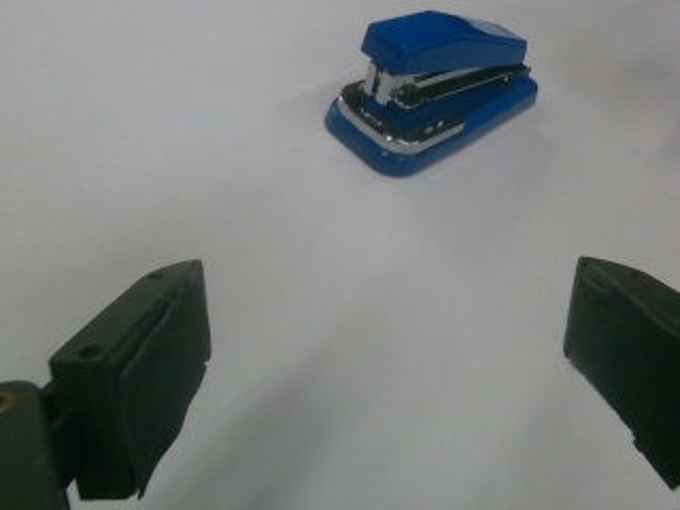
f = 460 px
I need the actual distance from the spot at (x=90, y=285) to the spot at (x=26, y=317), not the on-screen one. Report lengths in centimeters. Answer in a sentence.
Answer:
It comes to 2cm.
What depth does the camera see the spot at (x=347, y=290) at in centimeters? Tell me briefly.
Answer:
17cm from the camera.
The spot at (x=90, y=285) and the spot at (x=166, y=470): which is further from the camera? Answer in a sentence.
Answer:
The spot at (x=90, y=285) is further away.
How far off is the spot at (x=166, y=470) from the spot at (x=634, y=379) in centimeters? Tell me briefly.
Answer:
Approximately 11cm.
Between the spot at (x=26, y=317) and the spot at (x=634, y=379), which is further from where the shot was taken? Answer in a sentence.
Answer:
It's the spot at (x=26, y=317).
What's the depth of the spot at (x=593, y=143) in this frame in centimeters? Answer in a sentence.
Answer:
That's 26cm.
